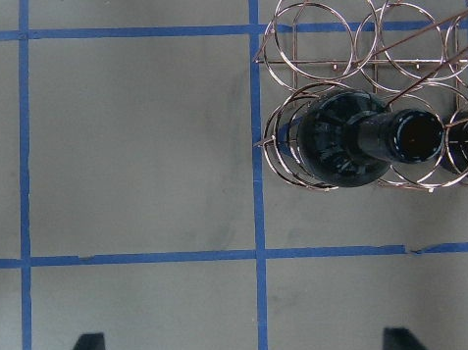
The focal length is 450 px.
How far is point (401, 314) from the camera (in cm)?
47.8
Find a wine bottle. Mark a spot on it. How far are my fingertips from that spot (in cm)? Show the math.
Where the fingertips would meet: pixel (241, 340), depth ≈ 16.0 cm
Wine bottle: pixel (347, 137), depth ≈ 28.7 cm
Forward = object depth − fingertip depth = 28.7 − 16.0 = 12.7 cm
Right of the fingertips ≈ 7.6 cm
Down from the fingertips ≈ -8.0 cm
Total distance = √(forward² + right² + down²) = √(12.7² + 7.6² + (-8.0)²) = 16.8 cm
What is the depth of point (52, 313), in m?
0.469
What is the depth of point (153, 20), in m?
0.478
